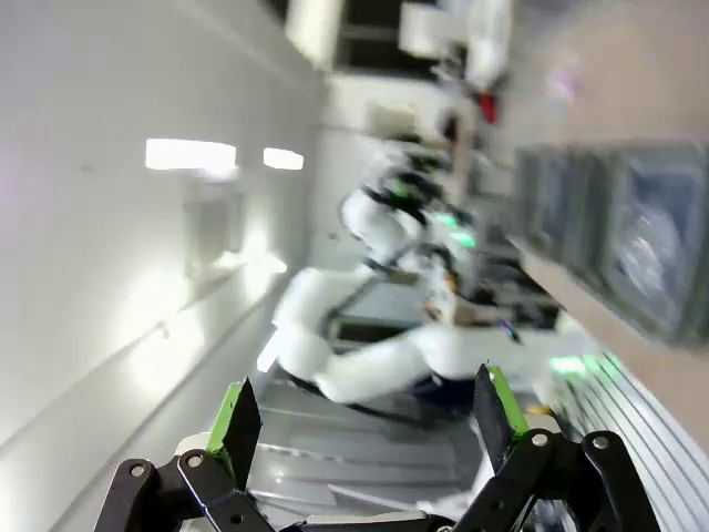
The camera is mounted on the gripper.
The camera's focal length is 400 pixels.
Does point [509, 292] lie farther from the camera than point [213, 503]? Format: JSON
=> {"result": true}
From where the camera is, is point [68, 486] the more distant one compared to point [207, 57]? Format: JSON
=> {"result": false}
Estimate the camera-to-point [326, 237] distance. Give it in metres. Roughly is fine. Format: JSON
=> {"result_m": 5.5}
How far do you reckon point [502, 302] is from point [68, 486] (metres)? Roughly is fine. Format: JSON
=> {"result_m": 2.7}
